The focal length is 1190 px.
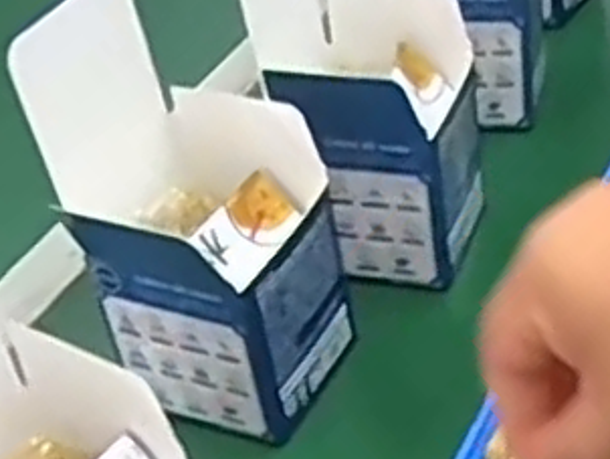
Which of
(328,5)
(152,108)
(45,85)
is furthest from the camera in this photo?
(328,5)

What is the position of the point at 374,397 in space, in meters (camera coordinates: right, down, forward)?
(0.038, 0.091, 0.642)

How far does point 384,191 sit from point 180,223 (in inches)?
4.22

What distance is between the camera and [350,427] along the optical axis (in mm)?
634

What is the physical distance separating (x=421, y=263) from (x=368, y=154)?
0.066 m

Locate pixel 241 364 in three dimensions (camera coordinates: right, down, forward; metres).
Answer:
(-0.027, 0.058, 0.509)

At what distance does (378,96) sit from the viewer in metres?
0.539

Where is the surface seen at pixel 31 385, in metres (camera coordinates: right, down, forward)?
(-0.101, 0.058, 0.449)

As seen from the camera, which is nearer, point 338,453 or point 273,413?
point 273,413

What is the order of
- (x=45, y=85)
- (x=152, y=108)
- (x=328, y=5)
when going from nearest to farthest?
(x=45, y=85) < (x=152, y=108) < (x=328, y=5)

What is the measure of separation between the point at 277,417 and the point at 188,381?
4.3 cm

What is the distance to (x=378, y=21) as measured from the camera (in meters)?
0.612

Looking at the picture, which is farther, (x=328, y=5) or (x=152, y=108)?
(x=328, y=5)

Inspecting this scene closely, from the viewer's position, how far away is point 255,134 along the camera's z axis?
1.776ft

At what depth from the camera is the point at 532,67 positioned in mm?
698

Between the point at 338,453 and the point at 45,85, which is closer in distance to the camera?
the point at 45,85

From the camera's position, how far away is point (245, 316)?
1.604 ft

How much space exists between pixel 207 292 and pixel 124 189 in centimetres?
7.4

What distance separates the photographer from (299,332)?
53.1 centimetres

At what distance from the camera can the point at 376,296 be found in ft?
2.078

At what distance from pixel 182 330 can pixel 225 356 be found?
0.070 ft

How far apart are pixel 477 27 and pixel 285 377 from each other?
264 millimetres

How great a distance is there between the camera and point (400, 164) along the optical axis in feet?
1.845
